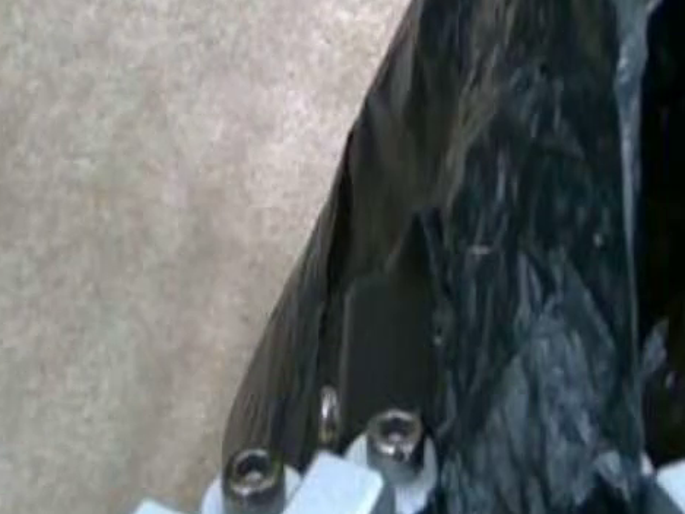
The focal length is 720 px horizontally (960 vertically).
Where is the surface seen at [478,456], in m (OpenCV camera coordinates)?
(0.016, 0.017, 0.082)

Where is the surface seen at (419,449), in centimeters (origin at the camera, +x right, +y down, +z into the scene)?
(1.0, 1.9, 9.2)

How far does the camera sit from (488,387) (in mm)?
84

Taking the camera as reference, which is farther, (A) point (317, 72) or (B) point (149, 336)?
(A) point (317, 72)

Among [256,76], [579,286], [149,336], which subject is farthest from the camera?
[256,76]

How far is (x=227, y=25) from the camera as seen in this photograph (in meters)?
0.485

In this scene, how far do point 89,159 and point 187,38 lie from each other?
3.76 inches

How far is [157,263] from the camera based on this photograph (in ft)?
1.326

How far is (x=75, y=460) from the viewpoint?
0.352 meters

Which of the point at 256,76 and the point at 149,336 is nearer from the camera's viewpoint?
the point at 149,336

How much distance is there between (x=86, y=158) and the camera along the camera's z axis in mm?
412

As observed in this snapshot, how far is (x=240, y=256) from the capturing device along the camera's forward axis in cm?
42.4

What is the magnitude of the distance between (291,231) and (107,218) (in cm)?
10.6

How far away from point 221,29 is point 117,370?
0.631ft

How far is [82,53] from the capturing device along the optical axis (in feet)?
1.432

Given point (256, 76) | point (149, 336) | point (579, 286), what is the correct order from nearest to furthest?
point (579, 286) < point (149, 336) < point (256, 76)

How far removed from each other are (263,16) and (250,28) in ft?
0.045

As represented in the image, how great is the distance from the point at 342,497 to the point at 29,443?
0.308 metres

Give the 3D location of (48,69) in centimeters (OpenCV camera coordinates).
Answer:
(-16.9, -8.2, 42.5)

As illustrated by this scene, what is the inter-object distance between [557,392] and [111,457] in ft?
1.037

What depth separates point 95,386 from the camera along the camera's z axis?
369 mm

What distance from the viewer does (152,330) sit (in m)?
0.389
